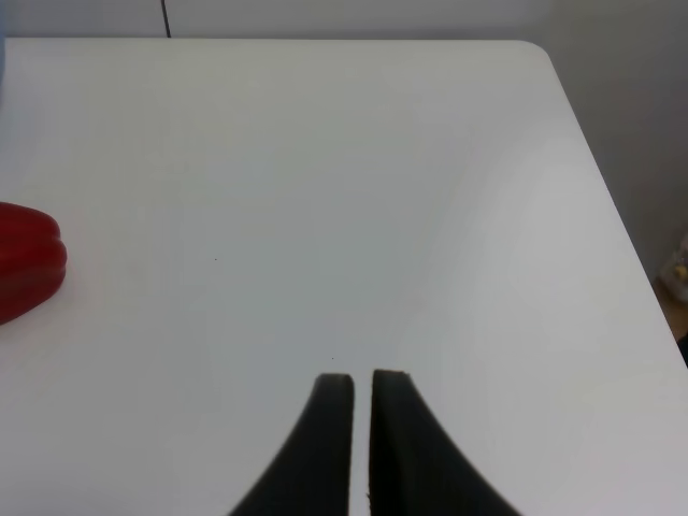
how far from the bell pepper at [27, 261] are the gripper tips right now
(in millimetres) I'd put it at 376 millimetres.
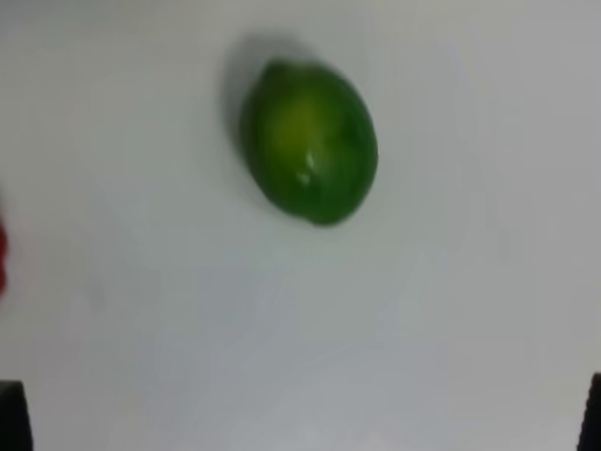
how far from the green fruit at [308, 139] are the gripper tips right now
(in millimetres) I'd put it at 219 millimetres.
